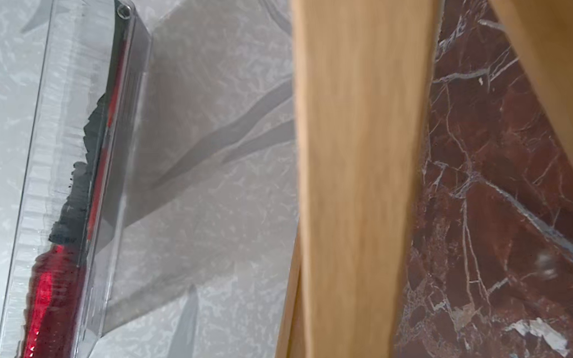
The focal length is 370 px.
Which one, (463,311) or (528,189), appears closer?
(528,189)

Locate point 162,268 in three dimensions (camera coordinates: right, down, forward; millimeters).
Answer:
(-147, 102, 483)

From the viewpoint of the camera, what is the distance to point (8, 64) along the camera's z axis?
17.48 inches

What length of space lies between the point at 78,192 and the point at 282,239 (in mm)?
232

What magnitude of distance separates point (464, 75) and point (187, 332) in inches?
17.08

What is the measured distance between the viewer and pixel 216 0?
0.458 m

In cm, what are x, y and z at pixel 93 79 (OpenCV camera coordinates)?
(-16.1, -7.9, 34.9)

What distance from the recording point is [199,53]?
46.2 cm

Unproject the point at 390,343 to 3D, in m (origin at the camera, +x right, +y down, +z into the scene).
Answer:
(0.017, 0.025, 0.058)

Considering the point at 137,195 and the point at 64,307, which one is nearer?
the point at 64,307

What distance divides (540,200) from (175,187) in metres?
0.387

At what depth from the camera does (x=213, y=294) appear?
19.42 inches

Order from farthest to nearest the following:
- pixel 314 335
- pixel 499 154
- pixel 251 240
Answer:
pixel 251 240 → pixel 499 154 → pixel 314 335

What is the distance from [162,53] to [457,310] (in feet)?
1.337

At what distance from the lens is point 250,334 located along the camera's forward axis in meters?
0.504

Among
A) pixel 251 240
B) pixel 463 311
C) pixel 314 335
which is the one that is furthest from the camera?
pixel 251 240

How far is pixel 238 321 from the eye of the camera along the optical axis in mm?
501

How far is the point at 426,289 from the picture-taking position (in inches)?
14.98

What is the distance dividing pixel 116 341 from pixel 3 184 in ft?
0.674

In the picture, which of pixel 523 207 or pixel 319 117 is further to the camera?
pixel 523 207

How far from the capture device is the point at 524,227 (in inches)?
10.14

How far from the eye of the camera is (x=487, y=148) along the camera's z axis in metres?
0.313

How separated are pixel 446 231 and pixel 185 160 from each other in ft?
1.017
